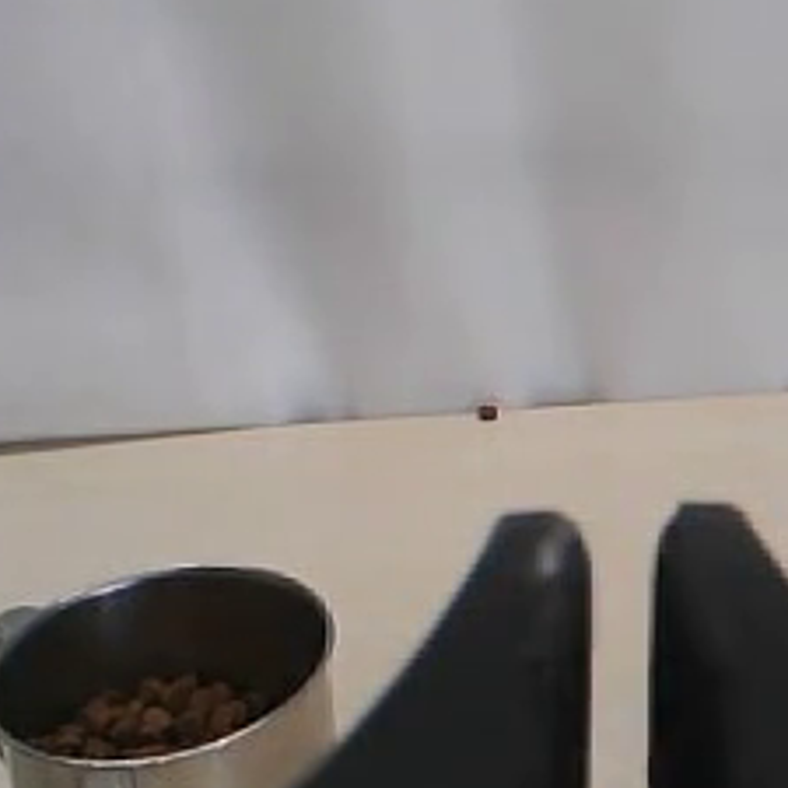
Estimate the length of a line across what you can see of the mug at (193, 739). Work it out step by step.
Actual size ≈ 7.3 cm
Endpoints: (12, 786), (331, 704)
Size in pixels = √((331 − 12)² + (786 − 704)²) = 329 px
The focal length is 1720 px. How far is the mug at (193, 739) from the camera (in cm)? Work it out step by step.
Depth = focal length × actual size / size in pixels = 1720 × 7.3 / 329 = 38.2 cm
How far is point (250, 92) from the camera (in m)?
0.68
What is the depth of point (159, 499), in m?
0.67
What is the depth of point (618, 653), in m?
0.55
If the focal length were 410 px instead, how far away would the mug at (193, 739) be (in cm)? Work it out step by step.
Depth = focal length × actual size / size in pixels = 410 × 7.3 / 329 = 9.1 cm
